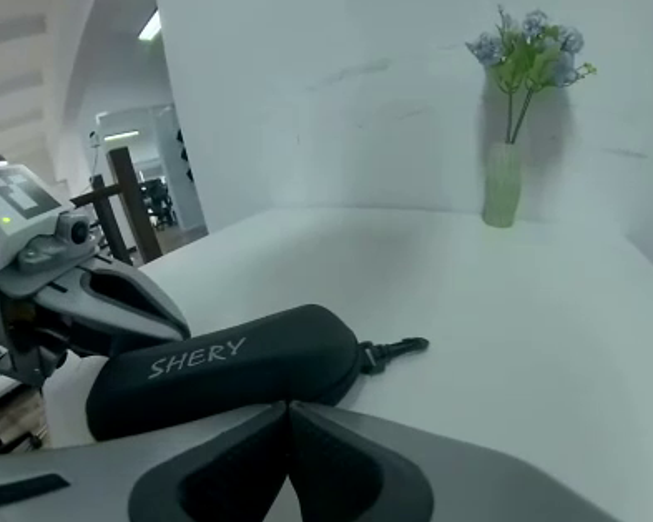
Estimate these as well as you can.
Tell me how far into the scene point <133, 123> sits, measured from the camera.
A) 3322 mm
B) 15763 mm
C) 7237 mm
D) 1525 mm
A) 3322 mm
How far off is point <195, 256> from whoever took this picture?
A) 430 mm
B) 630 mm
A) 430 mm
Range to point <83, 132>?
A) 2751 mm
B) 1314 mm
C) 12064 mm
D) 5761 mm
A) 2751 mm
How far away from the viewer does point <188, 238> sit?
A) 3745 mm
B) 8002 mm
A) 3745 mm
depth of point <150, 308>
A) 233 mm
B) 342 mm
C) 159 mm
D) 108 mm
C) 159 mm
How far does point <381, 246> lie from the point of view of this shot?
A) 759 mm
B) 358 mm
C) 168 mm
D) 79 mm
B) 358 mm
How far apart are point <150, 308> and point <83, 132> in real space, point to point?
A) 5047 mm
B) 1777 mm
C) 2995 mm
A) 5047 mm
